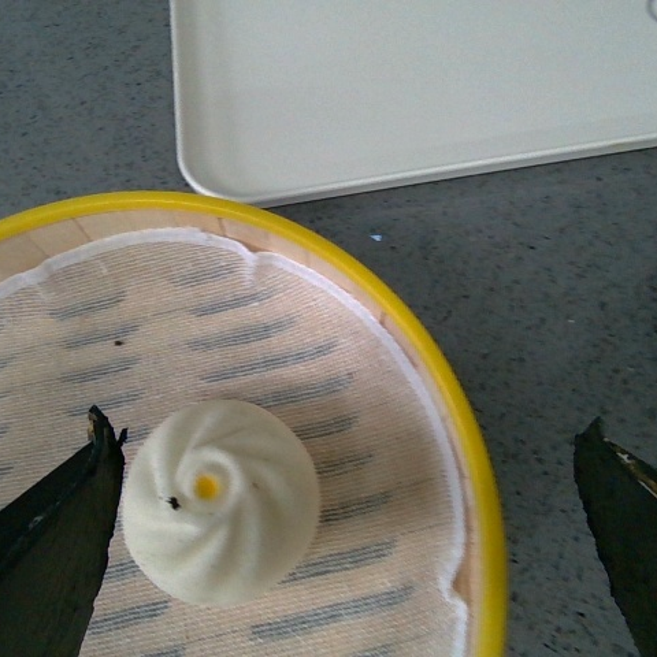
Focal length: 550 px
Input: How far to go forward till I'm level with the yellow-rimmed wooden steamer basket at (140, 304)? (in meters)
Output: roughly 0.106 meters
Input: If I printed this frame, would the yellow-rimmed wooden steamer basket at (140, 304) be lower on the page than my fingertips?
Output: no
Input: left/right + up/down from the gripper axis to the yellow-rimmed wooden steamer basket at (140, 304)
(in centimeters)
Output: left 6.6 centimeters, down 2.3 centimeters
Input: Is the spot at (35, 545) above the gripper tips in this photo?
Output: no
